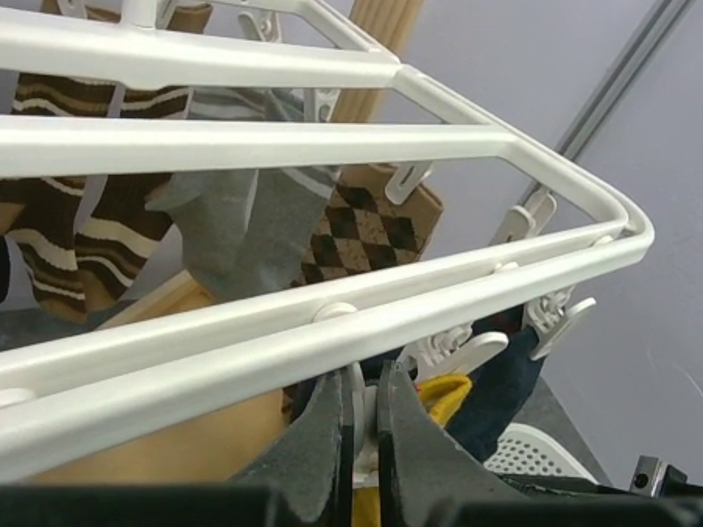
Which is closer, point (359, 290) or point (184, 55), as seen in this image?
point (359, 290)

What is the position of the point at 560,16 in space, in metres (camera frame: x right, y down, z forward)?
(0.246, -0.291, 0.724)

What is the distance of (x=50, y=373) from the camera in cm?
10.4

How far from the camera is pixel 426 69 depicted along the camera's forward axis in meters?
0.708

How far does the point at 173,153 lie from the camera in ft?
0.605

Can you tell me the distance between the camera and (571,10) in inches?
28.53

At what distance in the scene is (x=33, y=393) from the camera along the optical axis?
103mm

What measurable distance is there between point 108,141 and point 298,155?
0.070 m

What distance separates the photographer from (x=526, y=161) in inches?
11.50

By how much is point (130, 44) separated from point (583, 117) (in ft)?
2.454

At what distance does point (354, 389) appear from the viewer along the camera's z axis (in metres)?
0.128

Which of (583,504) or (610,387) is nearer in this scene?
(583,504)

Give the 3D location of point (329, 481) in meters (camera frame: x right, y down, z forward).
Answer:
(-0.003, 0.029, 0.079)

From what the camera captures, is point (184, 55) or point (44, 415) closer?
point (44, 415)

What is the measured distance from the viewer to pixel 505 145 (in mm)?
294

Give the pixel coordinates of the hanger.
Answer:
[183, 144]

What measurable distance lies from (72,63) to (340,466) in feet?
0.676
